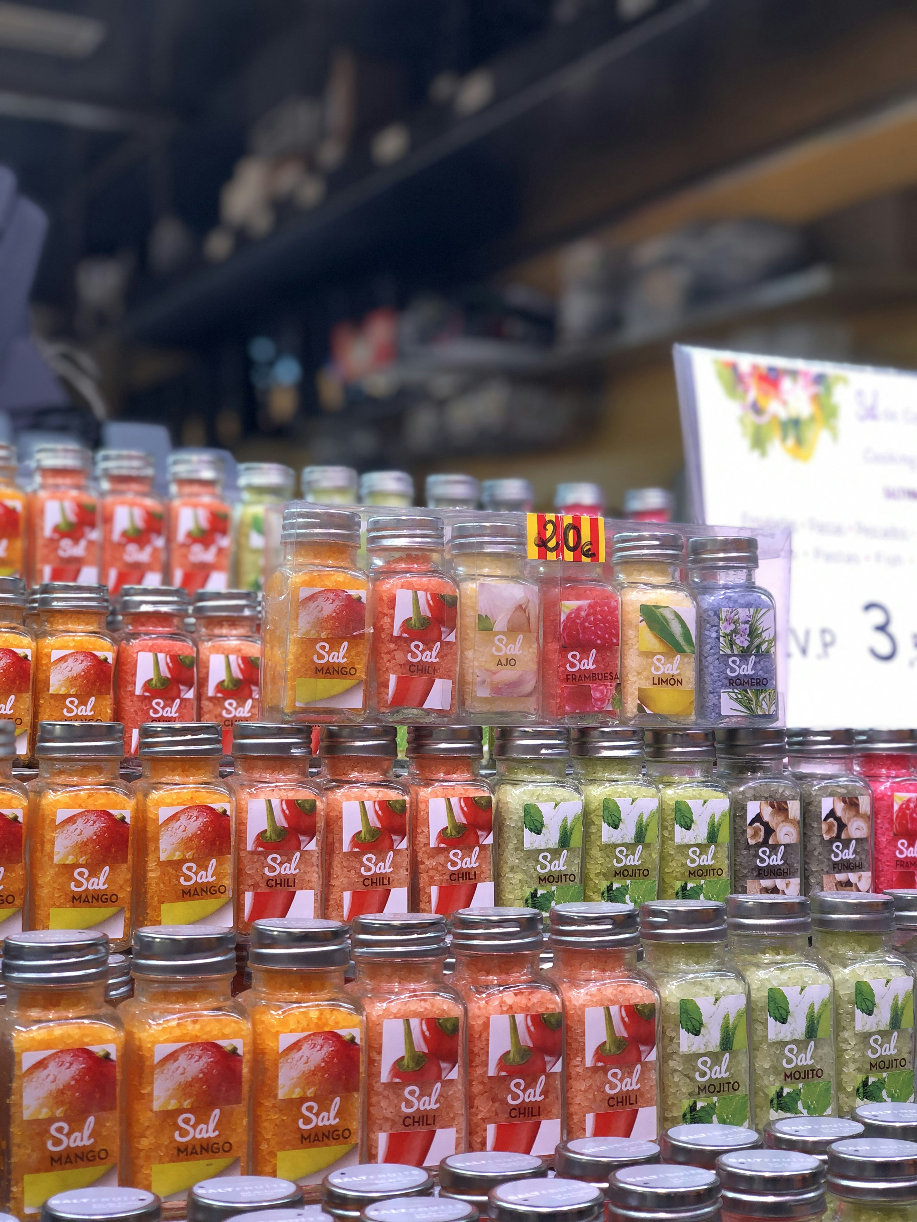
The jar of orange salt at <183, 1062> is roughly 4.5 cm across.
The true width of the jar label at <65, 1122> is 3.8 cm.
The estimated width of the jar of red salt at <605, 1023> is 3.7 cm.
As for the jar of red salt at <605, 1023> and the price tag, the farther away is the price tag.
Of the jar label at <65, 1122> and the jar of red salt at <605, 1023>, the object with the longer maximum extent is the jar of red salt.
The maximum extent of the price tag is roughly 3.6 cm.
